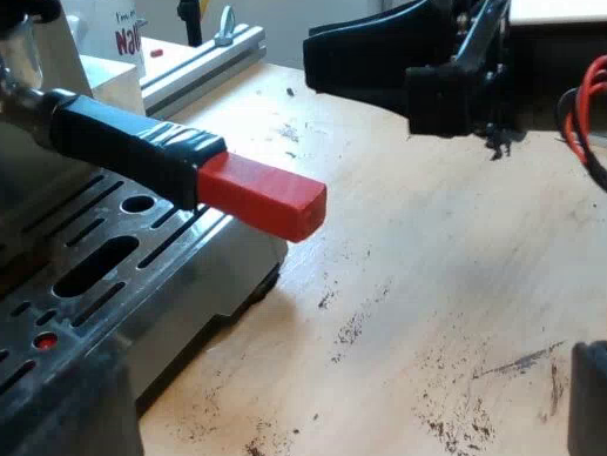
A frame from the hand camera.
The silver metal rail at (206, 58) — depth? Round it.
Somewhere near 0.69 metres.

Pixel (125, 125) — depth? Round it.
Somewhere near 0.29 metres.

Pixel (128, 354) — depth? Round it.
Somewhere near 0.34 metres.

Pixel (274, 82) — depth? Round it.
Somewhere near 0.71 metres.

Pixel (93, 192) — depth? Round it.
Somewhere near 0.44 metres.

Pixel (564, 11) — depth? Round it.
Somewhere near 0.24 metres.

